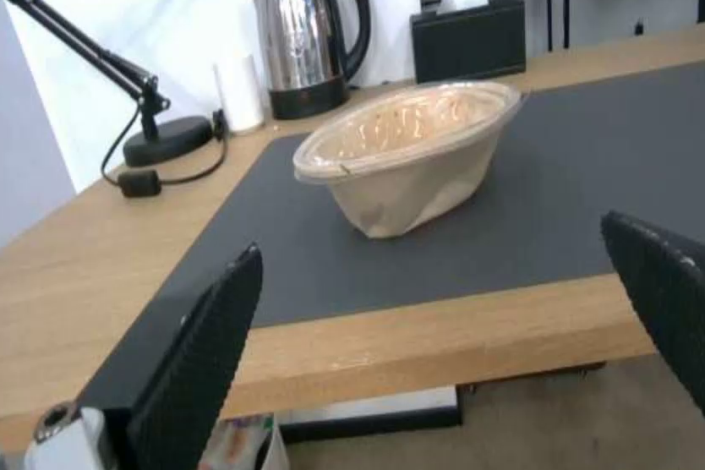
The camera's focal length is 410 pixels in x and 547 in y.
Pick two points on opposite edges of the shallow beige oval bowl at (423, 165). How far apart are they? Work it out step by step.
Actual size: about 12.2 cm
Edge pixels: (388, 95), (446, 211)
Size in the image = sqrt((446 - 388)^2 + (211 - 95)^2) = 130 px
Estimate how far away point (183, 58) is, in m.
0.876
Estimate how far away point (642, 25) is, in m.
2.624
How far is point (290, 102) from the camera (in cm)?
74.9
